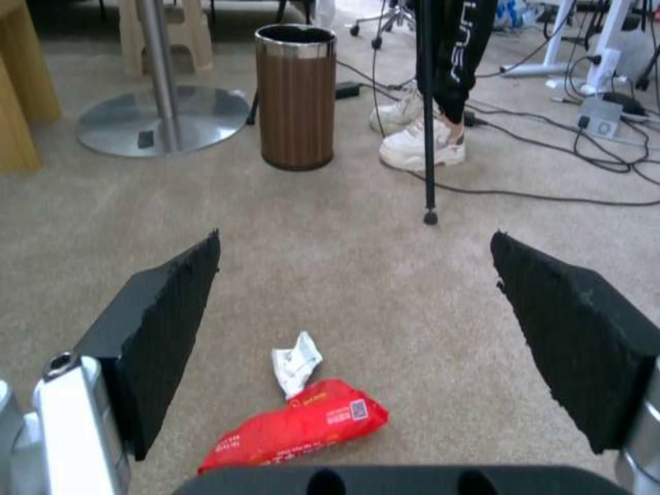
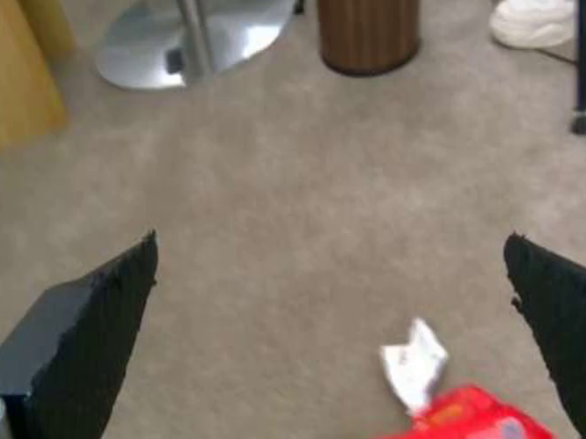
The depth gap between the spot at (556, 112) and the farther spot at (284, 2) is four hundred forty-four millimetres.
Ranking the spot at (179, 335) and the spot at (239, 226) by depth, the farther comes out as the spot at (239, 226).
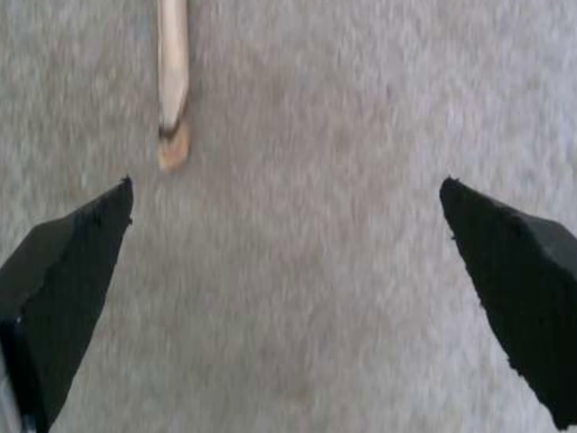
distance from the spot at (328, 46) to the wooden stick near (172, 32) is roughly ninety-two millimetres
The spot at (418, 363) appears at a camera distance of two hundred forty-five millimetres.
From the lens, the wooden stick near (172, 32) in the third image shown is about two hundred eight millimetres away.
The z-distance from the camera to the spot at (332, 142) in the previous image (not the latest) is eight hundred one millimetres.
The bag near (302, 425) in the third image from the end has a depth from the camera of four hundred thirty-one millimetres.
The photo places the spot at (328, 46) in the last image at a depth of two hundred twenty-eight millimetres.
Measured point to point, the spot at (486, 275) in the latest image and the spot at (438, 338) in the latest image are one hundred fifty millimetres apart.
